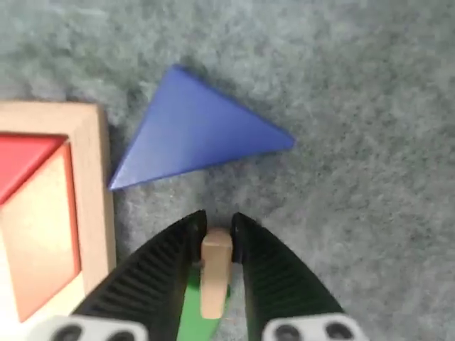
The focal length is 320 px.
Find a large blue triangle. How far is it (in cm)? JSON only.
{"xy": [193, 128], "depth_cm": 11.3}
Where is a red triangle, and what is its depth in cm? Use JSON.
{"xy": [24, 153], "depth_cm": 11.4}
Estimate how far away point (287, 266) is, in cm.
9.8
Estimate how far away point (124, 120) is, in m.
0.115
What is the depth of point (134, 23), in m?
0.105
